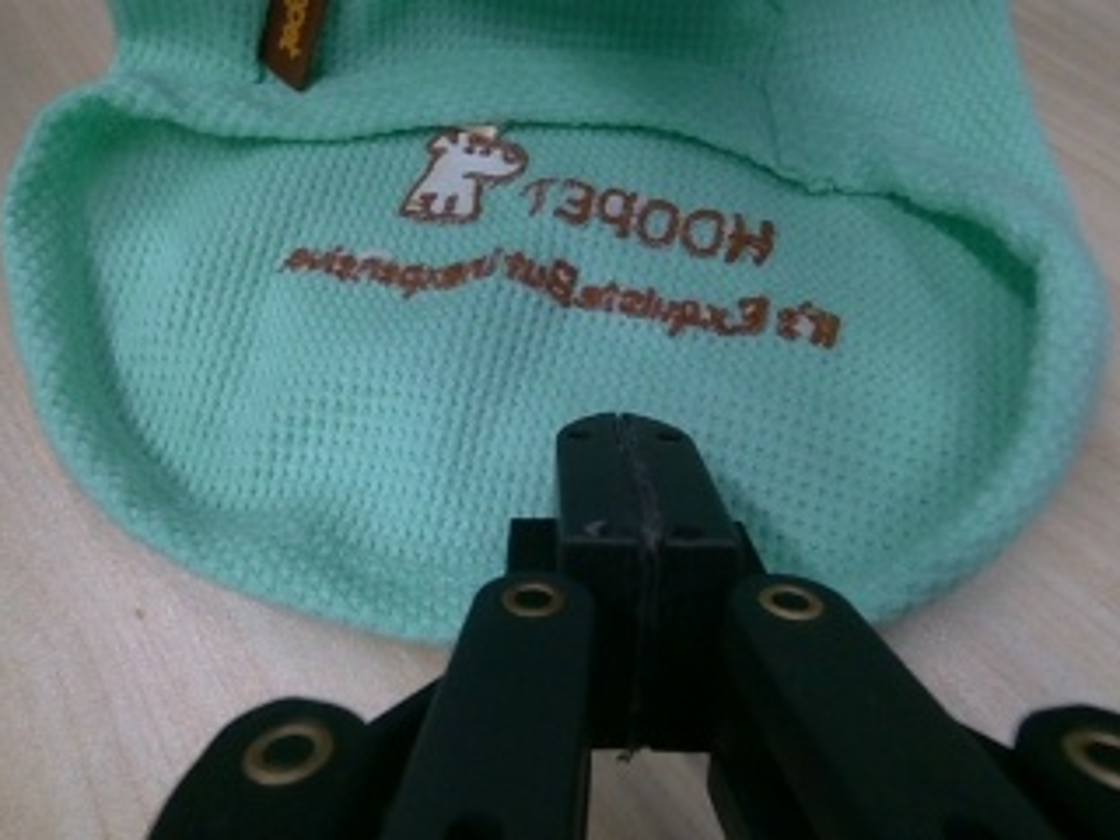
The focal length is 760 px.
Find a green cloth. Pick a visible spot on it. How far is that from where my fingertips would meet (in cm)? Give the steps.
Where the fingertips would meet: at (601, 463), depth: about 11.2 cm
Green cloth: at (316, 355), depth: about 12.0 cm
Forward = object depth - fingertip depth = 12.0 - 11.2 = 0.8 cm
Right of the fingertips: about -4.4 cm
Down from the fingertips: about -1.7 cm
Straight-line distance = sqrt(forward^2 + right^2 + down^2) = sqrt(0.8^2 + (-4.4)^2 + (-1.7)^2) = 4.8 cm
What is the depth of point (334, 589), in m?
0.10
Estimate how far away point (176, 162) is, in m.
0.15
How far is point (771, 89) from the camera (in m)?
0.14
